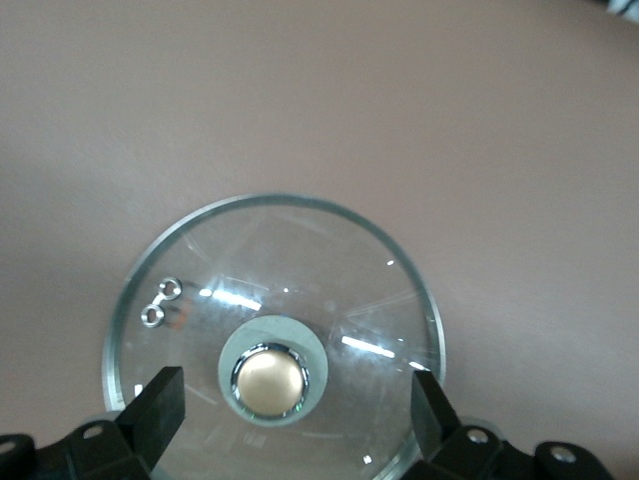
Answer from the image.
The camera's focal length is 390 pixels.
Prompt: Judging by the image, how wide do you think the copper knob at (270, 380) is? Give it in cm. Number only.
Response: 3.8

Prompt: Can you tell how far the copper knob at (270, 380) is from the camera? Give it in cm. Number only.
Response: 21.5

